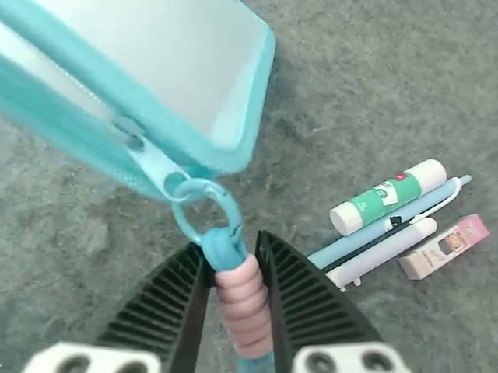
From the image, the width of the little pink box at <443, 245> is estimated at 0.7 inches.
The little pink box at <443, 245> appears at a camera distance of 9.0 inches.
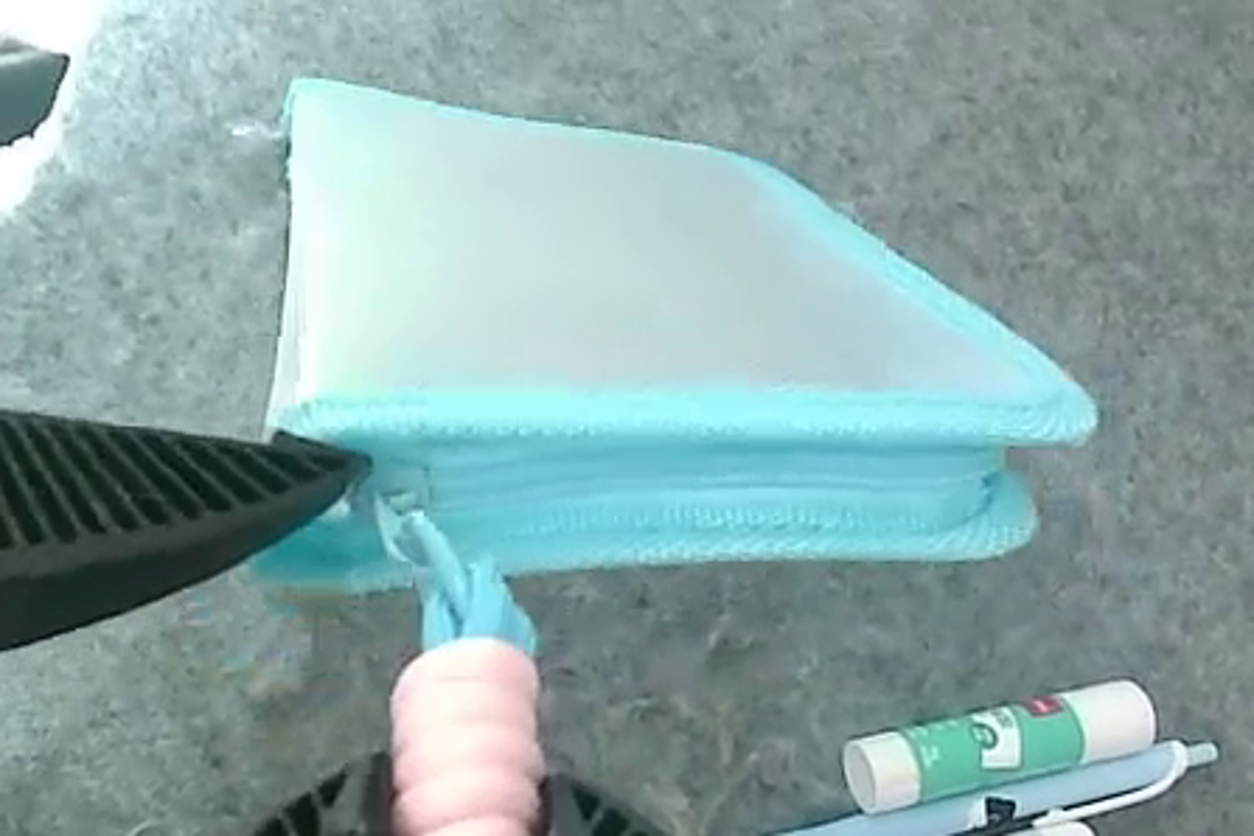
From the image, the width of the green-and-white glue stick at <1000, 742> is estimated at 0.7 inches.
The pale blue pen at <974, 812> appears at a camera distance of 13.3 inches.
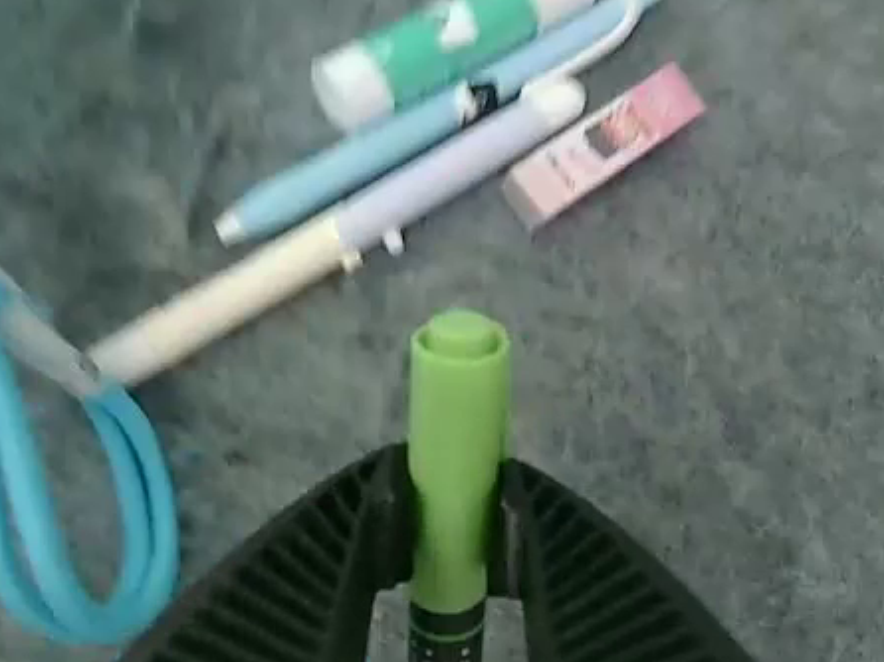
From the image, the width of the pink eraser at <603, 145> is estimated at 0.7 inches.
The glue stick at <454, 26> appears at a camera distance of 9.0 inches.
